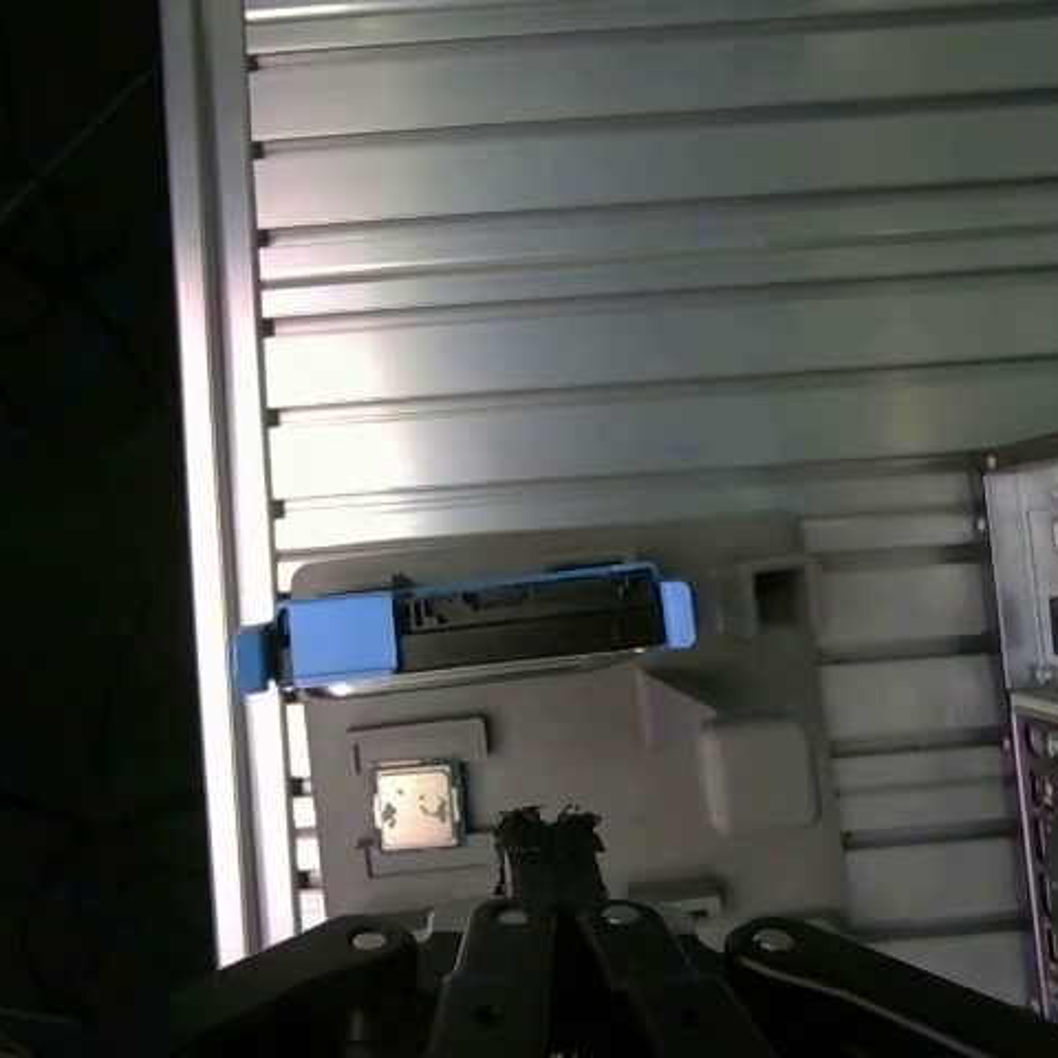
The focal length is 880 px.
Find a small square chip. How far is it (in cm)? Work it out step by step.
Location: (417, 805)
Endpoints: (372, 810), (462, 803)
Size in the image = √((462 − 372)² + (810 − 803)²) = 90 px
Physical size ≈ 3.6 cm
Depth = focal length × physical size / size in the image = 880 × 3.6 / 90 = 35.2 cm
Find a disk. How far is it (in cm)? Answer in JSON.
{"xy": [463, 627], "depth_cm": 21.9}
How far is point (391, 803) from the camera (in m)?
0.35
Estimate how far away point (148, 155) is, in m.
1.21
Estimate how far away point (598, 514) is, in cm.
37.3
